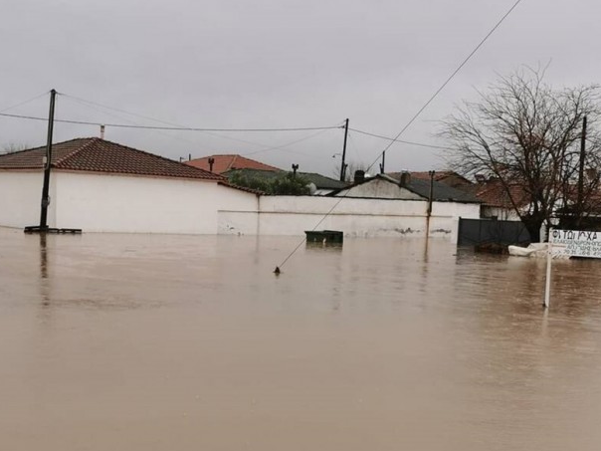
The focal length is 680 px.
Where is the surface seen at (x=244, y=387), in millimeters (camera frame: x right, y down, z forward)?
(-543, 1570, 6559)

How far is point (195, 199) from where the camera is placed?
1439 inches

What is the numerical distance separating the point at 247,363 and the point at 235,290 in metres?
6.51

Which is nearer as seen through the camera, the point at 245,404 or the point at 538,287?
the point at 245,404

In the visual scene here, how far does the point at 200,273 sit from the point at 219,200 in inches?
830

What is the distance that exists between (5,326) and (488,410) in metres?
6.31

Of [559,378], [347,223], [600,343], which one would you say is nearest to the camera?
[559,378]

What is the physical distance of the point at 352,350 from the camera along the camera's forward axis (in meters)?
8.49

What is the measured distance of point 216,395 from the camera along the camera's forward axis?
6.25 metres

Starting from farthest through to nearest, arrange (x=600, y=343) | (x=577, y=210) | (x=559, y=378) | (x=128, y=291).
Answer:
(x=577, y=210)
(x=128, y=291)
(x=600, y=343)
(x=559, y=378)

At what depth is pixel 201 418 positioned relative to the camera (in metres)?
5.58

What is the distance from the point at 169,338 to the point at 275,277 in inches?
323

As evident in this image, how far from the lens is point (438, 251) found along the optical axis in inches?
1249

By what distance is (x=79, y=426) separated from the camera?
5.23 metres

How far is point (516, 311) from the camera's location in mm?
12867

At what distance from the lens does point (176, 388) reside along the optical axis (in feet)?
21.0

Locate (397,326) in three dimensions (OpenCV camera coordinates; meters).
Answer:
(1.51, 1.56, 10.47)

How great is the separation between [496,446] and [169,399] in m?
2.81

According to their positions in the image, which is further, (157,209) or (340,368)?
(157,209)

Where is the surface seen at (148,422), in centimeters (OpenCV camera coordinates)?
(-121, 157, 541)

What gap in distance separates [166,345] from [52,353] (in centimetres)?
133

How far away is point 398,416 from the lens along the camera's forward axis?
19.2 ft

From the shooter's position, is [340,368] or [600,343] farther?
[600,343]
